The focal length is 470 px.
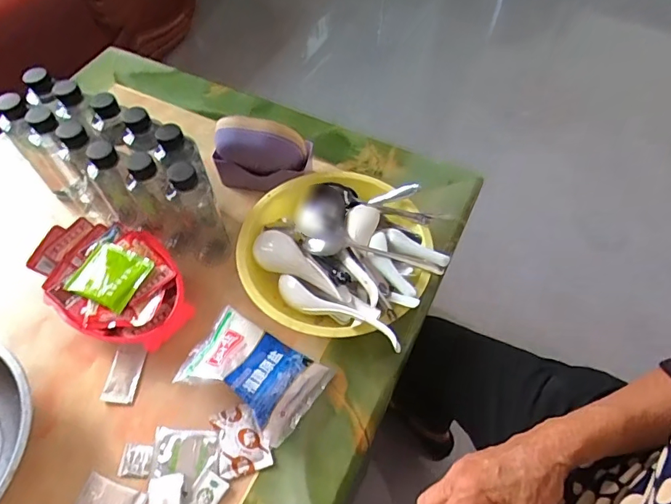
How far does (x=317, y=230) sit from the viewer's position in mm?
635

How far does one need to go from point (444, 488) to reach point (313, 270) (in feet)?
0.98

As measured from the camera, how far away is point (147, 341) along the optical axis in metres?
0.56

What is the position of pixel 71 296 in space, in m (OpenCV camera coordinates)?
(-0.335, 0.056, 0.602)

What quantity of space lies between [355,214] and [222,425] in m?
0.32

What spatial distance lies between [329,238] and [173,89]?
0.48 meters

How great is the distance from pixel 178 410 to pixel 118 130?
36.6cm

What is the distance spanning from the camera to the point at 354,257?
2.019ft

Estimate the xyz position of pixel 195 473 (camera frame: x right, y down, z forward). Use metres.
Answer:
(-0.158, 0.249, 0.534)

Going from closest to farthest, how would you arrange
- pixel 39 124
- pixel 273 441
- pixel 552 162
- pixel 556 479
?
1. pixel 556 479
2. pixel 273 441
3. pixel 39 124
4. pixel 552 162

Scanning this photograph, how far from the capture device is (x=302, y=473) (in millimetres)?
538

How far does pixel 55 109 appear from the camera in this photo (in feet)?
2.09

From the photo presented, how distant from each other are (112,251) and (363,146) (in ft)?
1.41

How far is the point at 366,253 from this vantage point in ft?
2.02

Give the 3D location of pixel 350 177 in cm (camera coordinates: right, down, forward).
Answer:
(2.2, -10.9, 69.2)

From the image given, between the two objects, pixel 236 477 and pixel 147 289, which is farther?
pixel 147 289

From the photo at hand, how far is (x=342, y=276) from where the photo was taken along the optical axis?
22.01 inches

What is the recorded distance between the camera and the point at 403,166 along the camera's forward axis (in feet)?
2.60

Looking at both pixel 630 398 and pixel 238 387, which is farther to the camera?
pixel 238 387

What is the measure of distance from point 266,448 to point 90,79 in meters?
0.75

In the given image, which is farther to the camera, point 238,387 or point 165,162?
point 165,162

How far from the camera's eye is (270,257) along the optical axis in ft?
2.04

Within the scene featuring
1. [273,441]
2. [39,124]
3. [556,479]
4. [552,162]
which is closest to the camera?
[556,479]
